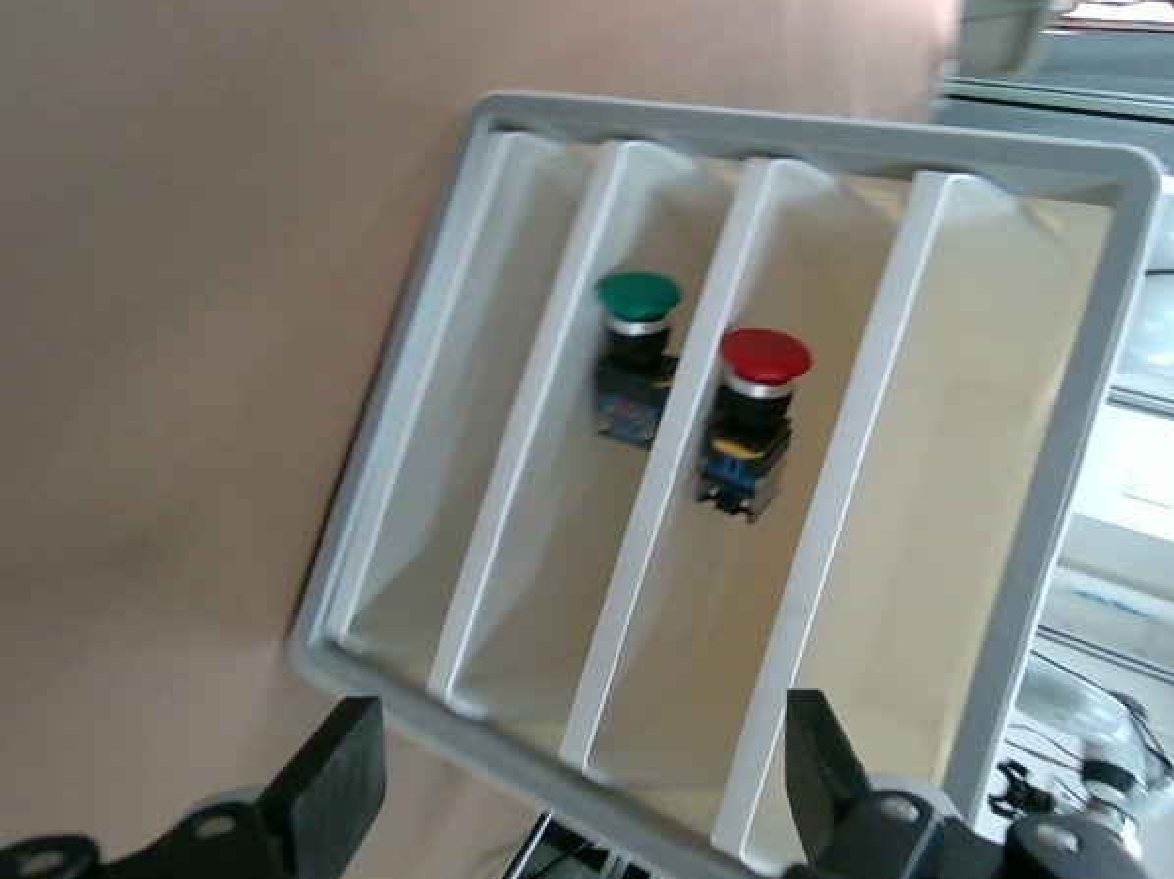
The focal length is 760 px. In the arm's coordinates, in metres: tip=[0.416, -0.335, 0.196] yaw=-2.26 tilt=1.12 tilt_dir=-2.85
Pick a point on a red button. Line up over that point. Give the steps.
Red button: pixel (763, 372)
Where the gripper would land: (64, 448)
Offset right in the picture ~ 0.173 m
Offset up in the picture ~ -0.012 m (measured in the arm's xy plane; from this camera angle, the point appears above the landing spot)
Picture right, in the arm's axes = (cos(yaw), sin(yaw)) = (cos(-2.26), sin(-2.26)) = (-0.636, -0.772)
Picture up, in the arm's axes = (-sin(yaw), cos(yaw)) = (0.772, -0.636)
Move = offset right * picture right + offset up * picture up = 0.173 * (-0.636, -0.772) + (-0.012) * (0.772, -0.636) = (-0.119, -0.126) m
Goal = tip + move = (0.416, -0.335) + (-0.119, -0.126) = (0.297, -0.461) m
Distance to move = sqrt((-0.119)**2 + (-0.126)**2) = 0.173 m
Lined up already (within 0.02 m)? 0.173 >= 0.02, so no
